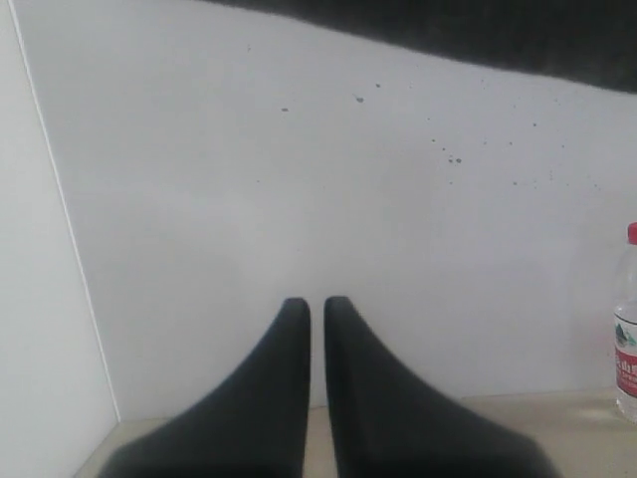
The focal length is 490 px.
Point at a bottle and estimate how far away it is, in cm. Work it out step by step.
Position in the image: (627, 271)
Edge pixels: (625, 252), (625, 416)
Apparent size = 416 - 252 = 164 px
Actual size ≈ 19.3 cm
Distance from the camera = focal length × actual size / apparent size = 490 × 19.3 / 164 = 57.7 cm
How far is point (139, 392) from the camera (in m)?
0.712
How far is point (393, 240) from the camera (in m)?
0.621
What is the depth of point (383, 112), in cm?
58.7
